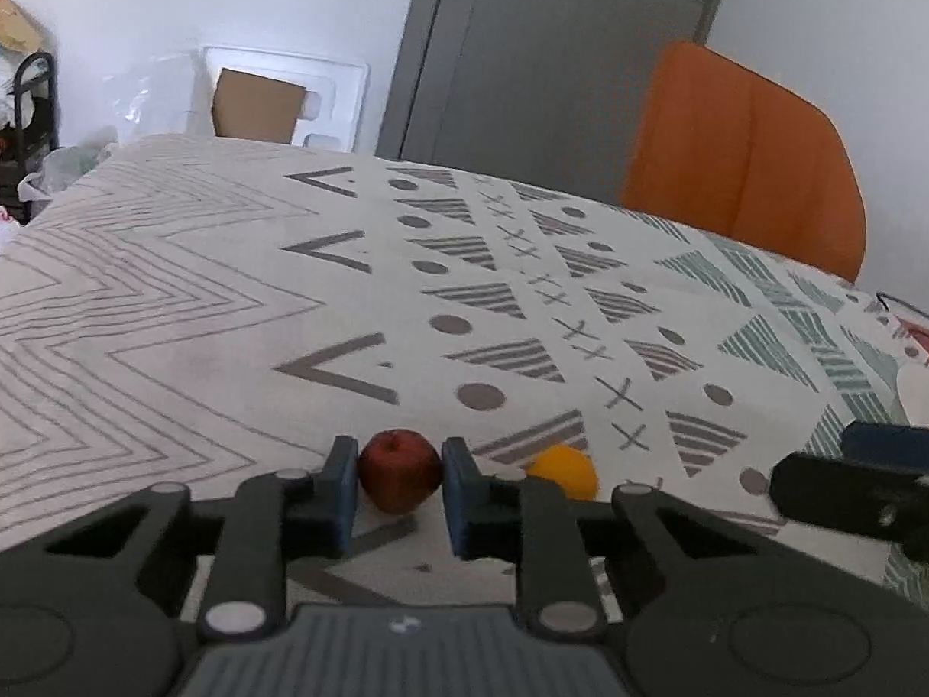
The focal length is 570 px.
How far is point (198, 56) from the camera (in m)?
1.312
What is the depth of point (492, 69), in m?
1.449
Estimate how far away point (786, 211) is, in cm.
68.4
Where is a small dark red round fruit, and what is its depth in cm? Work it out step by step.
Position in the image: (398, 466)
Edges: (367, 494), (429, 443)
Apparent size = sqrt((429 - 367)^2 + (494 - 443)^2) = 80 px
True size ≈ 2.1 cm
Distance = focal length * true size / apparent size = 570 * 2.1 / 80 = 15.0 cm
